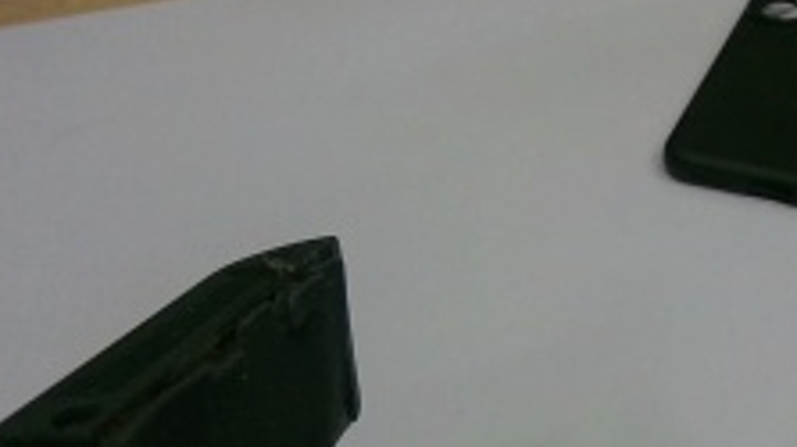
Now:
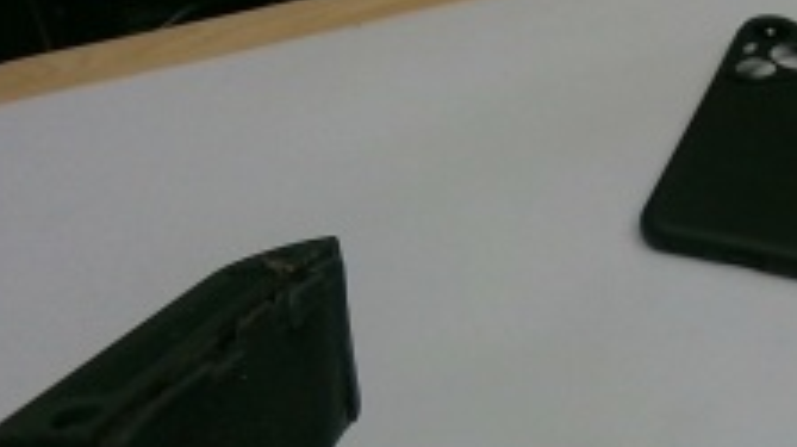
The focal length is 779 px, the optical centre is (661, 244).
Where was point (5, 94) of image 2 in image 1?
[12, 20]
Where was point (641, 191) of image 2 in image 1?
[666, 122]
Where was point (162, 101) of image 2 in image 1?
[174, 29]
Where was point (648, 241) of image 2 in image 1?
[672, 172]
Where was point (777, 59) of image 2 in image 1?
out of view
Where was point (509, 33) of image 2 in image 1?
out of view
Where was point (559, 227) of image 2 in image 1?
[580, 157]
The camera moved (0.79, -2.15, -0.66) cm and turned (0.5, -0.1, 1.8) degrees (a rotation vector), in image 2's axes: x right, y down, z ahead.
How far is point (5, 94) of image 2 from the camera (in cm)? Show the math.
In image 1: (12, 20)
Lens distortion: too large to triangulate
Depth: about 39.7 cm
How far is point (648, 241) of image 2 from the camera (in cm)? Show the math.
In image 1: (672, 172)
Lens distortion: small
With the camera's turn undone = (672, 172) rotated by (-0.5, 0.1, -1.8) degrees = (671, 179)
Shift in y = 179 - 241 = -62 px
Pixels from centre = 179 - 244 = -65 px
Depth = (focal length * move down - pixels from centre * move ahead) / shift = (779 * (-2.15) - (-65) * (-0.66)) / (-62) = (-1674.85 - 42.9) / (-62) = -1717.75 / (-62) = 27.7 cm
